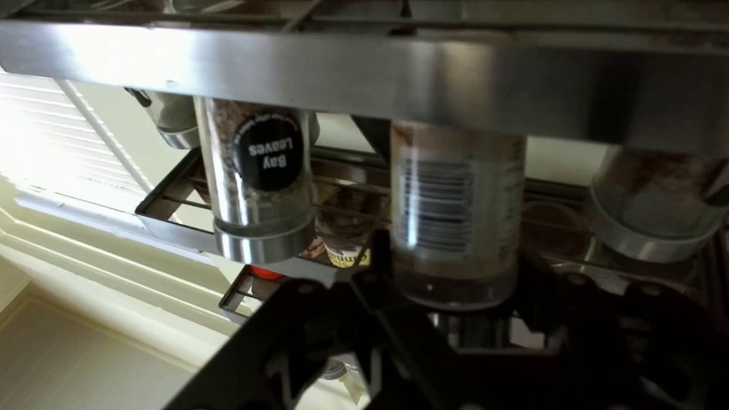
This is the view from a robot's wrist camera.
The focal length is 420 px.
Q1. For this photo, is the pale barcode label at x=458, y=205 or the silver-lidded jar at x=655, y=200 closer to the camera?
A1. The pale barcode label is closer to the camera.

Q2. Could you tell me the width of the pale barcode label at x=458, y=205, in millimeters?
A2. Approximately 21 millimeters.

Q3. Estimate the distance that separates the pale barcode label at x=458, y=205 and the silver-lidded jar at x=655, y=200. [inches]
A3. The distance is about 3.0 inches.

